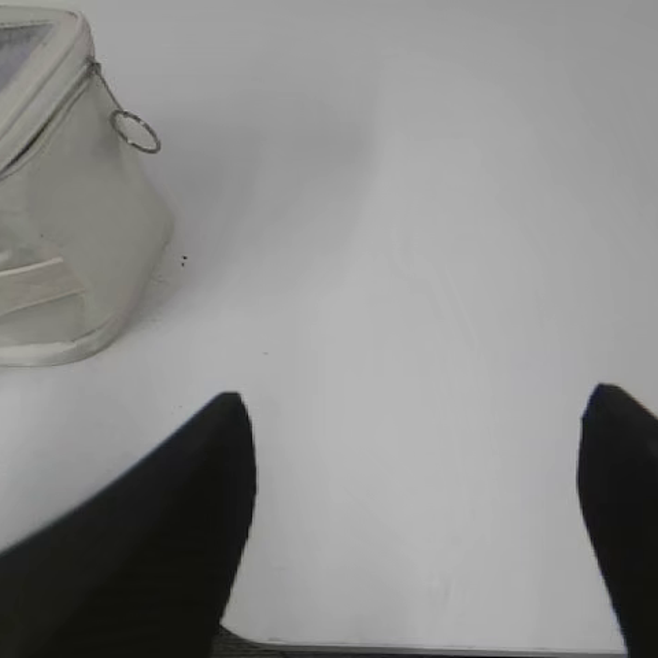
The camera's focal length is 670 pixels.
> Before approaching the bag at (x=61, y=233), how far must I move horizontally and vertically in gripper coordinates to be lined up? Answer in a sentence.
Aligning the claw with the bag at (x=61, y=233) in the tool frame takes 6.8 inches to the left and 1.3 inches down.
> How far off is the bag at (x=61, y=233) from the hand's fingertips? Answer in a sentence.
The distance from the fingertips to the bag at (x=61, y=233) is 11.2 inches.
